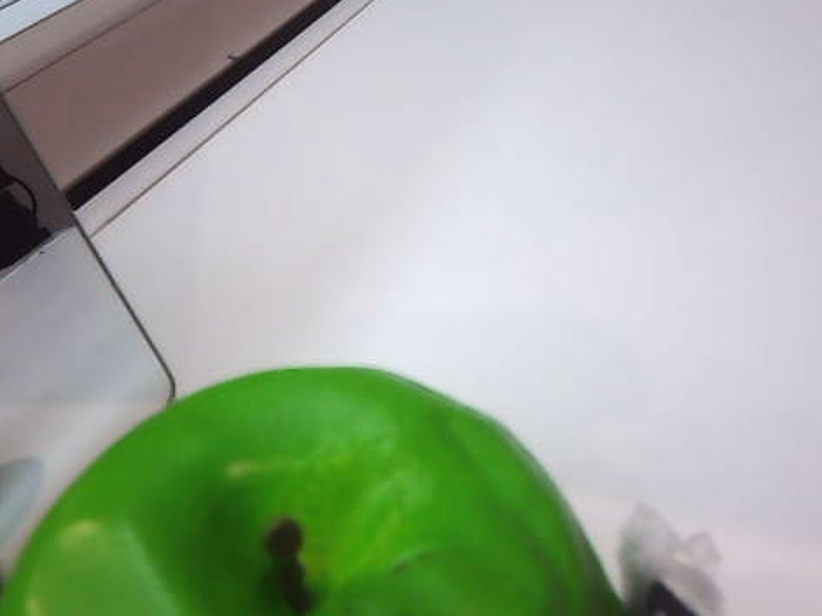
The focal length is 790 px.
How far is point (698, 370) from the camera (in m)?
0.20
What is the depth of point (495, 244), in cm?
24.6
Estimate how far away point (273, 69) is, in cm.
35.2
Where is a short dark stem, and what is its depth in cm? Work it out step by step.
Pixel: (284, 538)
Endpoints: (280, 520), (295, 614)
Size in pixels = √((295 - 280)² + (614 - 520)²) = 95 px
Actual size ≈ 1.1 cm
Distance = focal length · actual size / size in pixels = 790 · 1.1 / 95 = 9.1 cm
